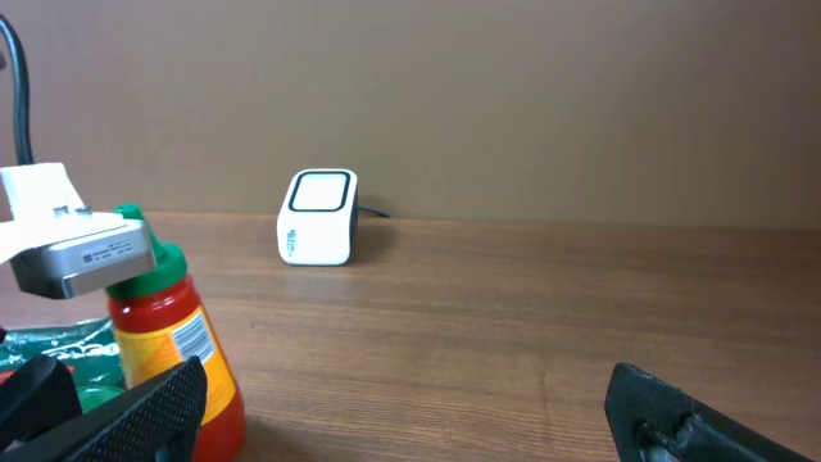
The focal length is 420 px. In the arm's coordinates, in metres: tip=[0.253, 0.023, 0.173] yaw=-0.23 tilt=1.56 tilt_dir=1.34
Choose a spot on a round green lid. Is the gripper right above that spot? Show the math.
Round green lid: pixel (163, 276)
Spot straight below the gripper: below the image
Offset right in the image ≈ -0.130 m
Offset up in the image ≈ 0.116 m
Image right, in the arm's axes = (cos(yaw), sin(yaw)) = (cos(-0.23), sin(-0.23)) = (0.974, -0.228)
Image up, in the arm's axes = (-sin(yaw), cos(yaw)) = (0.228, 0.974)
Move = offset right × image right + offset up × image up = -0.130 × (0.974, -0.228) + 0.116 × (0.228, 0.974) = (-0.100, 0.143) m
Target = tip + move = (0.253, 0.023) + (-0.100, 0.143) = (0.153, 0.166) m
Distance to move = √((-0.100)² + 0.143²) = 0.174 m
Lined up (within 0.02 m)? 0.174 ≥ 0.02, so no
